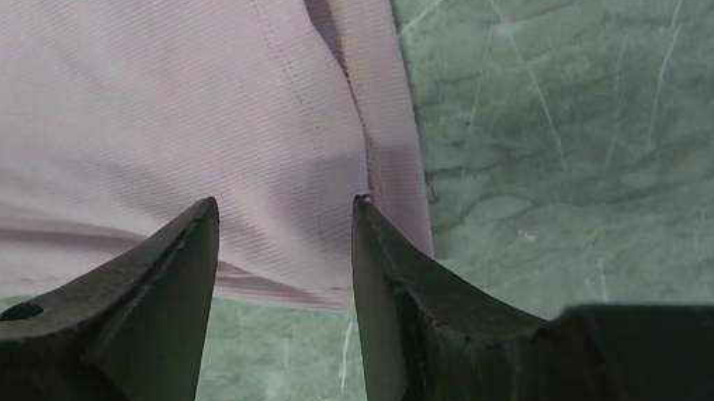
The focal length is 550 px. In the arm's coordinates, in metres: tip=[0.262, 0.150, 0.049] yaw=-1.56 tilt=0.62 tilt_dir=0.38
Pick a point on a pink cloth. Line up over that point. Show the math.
Pink cloth: at (117, 16)
Going straight down, the gripper lands at: (313, 172)
Gap right in the picture ≈ -0.069 m
Gap up in the picture ≈ 0.049 m
Picture right, in the arm's axes = (cos(yaw), sin(yaw)) = (cos(-1.56), sin(-1.56)) = (0.011, -1.000)
Picture up, in the arm's axes = (-sin(yaw), cos(yaw)) = (1.000, 0.011)
Move = gap right × picture right + gap up × picture up = -0.069 × (0.011, -1.000) + 0.049 × (1.000, 0.011) = (0.048, 0.070) m
Goal = tip + move = (0.262, 0.150) + (0.048, 0.070) = (0.310, 0.220) m
Length of the move = √(0.048² + 0.070²) = 0.085 m
Lined up before moving (within 0.02 m)? 0.085 ≥ 0.02, so no
